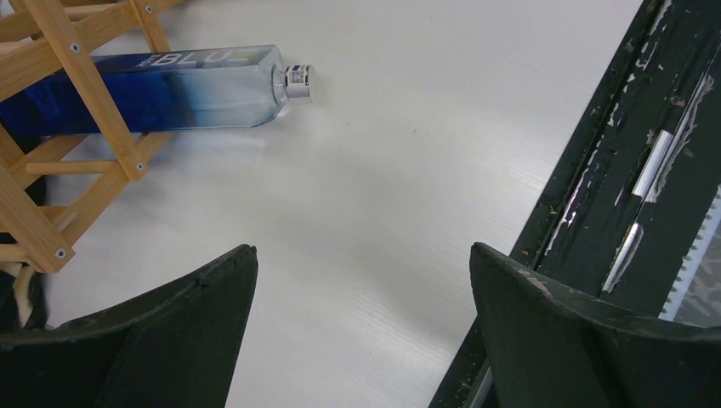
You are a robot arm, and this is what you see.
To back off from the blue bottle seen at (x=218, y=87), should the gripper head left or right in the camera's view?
right
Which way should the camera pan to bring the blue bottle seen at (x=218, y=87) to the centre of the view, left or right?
left
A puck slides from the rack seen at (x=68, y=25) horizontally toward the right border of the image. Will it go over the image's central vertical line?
yes
